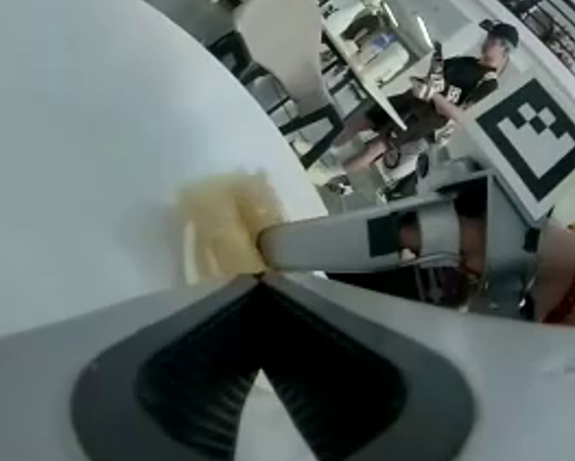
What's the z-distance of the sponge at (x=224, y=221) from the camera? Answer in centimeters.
19.1
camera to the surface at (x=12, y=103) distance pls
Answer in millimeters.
135
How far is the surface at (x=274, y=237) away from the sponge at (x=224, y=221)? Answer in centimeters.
3.0
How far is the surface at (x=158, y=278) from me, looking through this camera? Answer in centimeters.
18.8
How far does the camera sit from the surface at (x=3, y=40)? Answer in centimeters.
13.2
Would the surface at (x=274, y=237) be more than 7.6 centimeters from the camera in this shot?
Yes.
